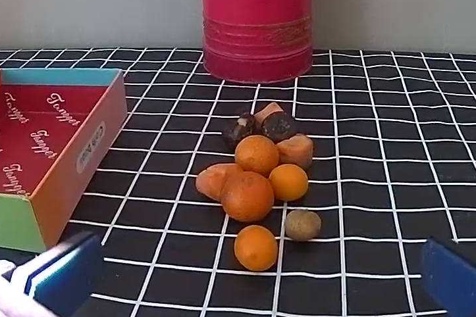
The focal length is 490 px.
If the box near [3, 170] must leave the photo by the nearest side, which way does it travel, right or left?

Left.

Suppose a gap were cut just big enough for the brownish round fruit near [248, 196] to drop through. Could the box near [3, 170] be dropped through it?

No.

